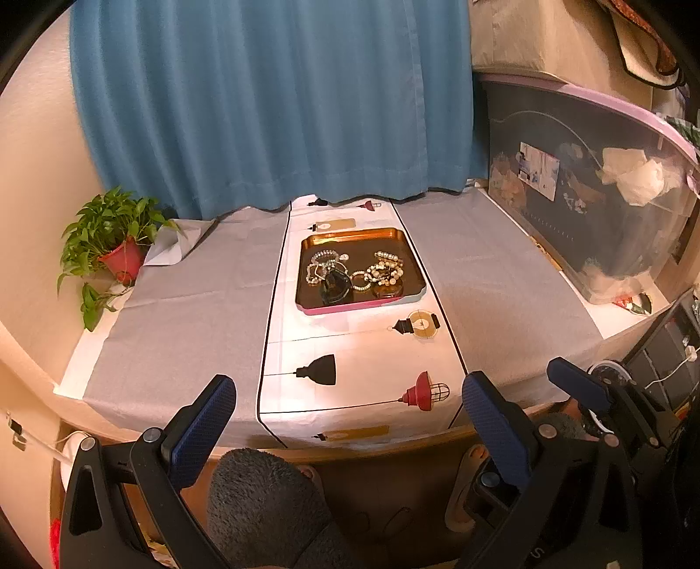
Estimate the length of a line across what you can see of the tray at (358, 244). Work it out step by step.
True size ≈ 26.1 cm
Opposite edges: (297, 277), (416, 261)
Size in pixels = √((416 - 297)² + (277 - 261)²) = 120 px
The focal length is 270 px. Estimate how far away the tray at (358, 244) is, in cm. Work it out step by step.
Depth = focal length × true size / size in pixels = 270 × 26.1 / 120 = 58.7 cm
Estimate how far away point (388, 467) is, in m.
0.718
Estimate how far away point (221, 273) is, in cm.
62.8
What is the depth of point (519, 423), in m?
0.086
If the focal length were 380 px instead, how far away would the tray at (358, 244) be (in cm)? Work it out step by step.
Depth = focal length × true size / size in pixels = 380 × 26.1 / 120 = 82.7 cm
